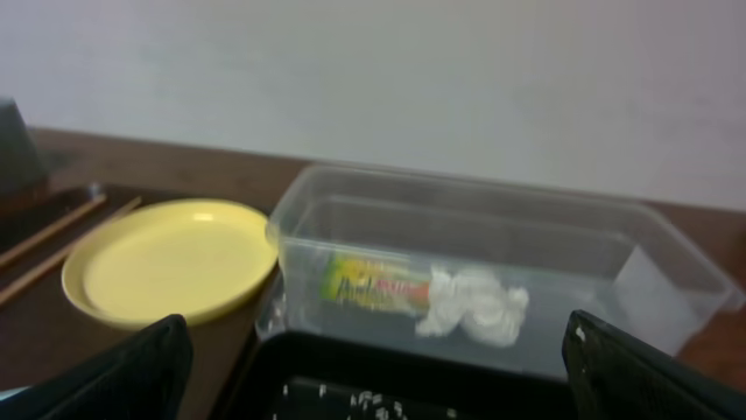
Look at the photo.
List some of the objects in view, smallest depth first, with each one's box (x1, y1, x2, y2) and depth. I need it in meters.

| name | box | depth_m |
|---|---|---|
| white crumpled tissue | [415, 266, 529, 346] | 0.260 |
| black tray | [212, 275, 577, 420] | 0.270 |
| wooden chopstick | [0, 197, 142, 307] | 0.323 |
| clear plastic container | [268, 167, 744, 378] | 0.350 |
| yellow plate | [62, 200, 276, 329] | 0.374 |
| wooden chopstick | [0, 195, 106, 268] | 0.434 |

